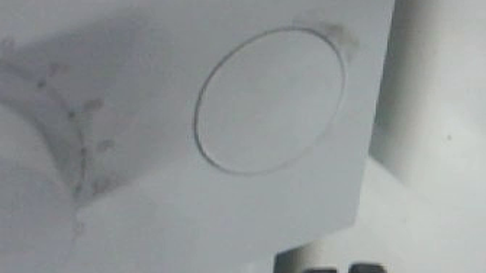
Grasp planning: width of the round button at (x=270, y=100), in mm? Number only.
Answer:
34
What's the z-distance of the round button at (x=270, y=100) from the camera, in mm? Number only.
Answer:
147
